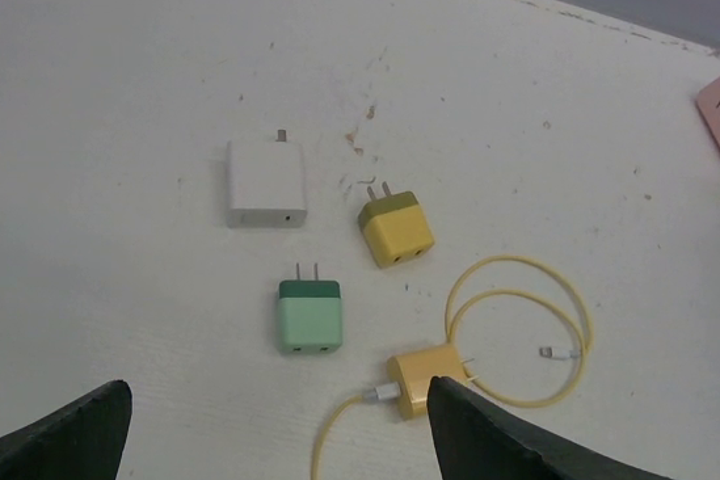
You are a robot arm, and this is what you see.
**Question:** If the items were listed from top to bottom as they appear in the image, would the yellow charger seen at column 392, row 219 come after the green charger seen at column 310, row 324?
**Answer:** no

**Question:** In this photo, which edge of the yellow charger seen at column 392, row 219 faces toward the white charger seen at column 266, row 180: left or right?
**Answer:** left

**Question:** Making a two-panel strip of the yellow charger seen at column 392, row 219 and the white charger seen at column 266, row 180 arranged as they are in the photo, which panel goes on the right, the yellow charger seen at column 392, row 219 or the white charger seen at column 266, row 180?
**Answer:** the yellow charger

